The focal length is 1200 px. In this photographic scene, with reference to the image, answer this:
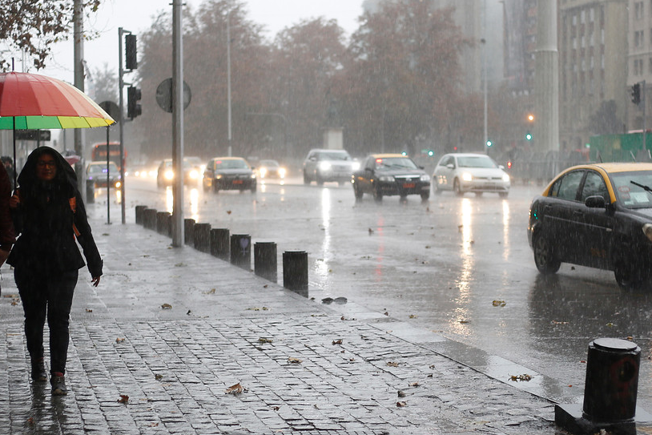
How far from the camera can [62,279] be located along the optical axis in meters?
7.99

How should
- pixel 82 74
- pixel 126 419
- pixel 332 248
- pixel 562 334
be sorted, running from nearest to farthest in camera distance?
pixel 126 419 → pixel 562 334 → pixel 332 248 → pixel 82 74

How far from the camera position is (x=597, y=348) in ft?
22.4

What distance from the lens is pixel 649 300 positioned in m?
13.1

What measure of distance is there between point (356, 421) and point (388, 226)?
20.1m

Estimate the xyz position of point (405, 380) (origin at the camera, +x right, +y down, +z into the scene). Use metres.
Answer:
(0.55, 1.12, 8.22)

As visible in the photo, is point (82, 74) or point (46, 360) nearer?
point (46, 360)

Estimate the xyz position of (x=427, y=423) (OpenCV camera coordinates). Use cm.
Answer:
(59, 119, 693)

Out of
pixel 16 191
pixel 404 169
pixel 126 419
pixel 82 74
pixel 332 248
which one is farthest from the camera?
pixel 404 169

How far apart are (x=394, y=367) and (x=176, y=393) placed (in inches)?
68.0

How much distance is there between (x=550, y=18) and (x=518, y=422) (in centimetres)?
5733

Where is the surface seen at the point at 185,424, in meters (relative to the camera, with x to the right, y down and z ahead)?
(-0.81, 1.19, 6.90)

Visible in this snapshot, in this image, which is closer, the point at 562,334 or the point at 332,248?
the point at 562,334

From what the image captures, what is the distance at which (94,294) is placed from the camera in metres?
13.6

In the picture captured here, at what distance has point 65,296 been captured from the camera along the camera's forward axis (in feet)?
26.4

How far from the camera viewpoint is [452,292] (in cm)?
1413

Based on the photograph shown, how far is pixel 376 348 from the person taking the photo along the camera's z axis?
9613 mm

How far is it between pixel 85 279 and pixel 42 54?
6559 millimetres

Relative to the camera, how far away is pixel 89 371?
28.4 ft

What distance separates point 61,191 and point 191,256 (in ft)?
36.3

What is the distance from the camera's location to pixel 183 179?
21.1 metres

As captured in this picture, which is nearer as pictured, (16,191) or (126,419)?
(126,419)

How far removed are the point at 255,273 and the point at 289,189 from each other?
39.5 meters
